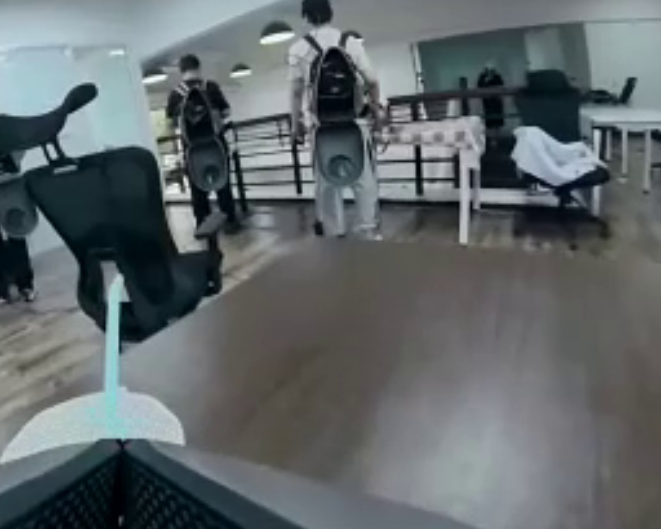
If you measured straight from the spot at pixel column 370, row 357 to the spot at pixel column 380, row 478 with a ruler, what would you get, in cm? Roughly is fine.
14 cm.

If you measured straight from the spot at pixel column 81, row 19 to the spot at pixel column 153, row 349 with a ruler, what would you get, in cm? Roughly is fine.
482 cm.

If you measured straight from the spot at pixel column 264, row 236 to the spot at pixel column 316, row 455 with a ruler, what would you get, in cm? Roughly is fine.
300 cm.

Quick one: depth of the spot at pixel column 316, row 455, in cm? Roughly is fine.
27 cm.

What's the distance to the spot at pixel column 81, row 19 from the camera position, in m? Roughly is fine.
3.35 m.

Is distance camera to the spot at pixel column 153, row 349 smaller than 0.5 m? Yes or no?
Yes.

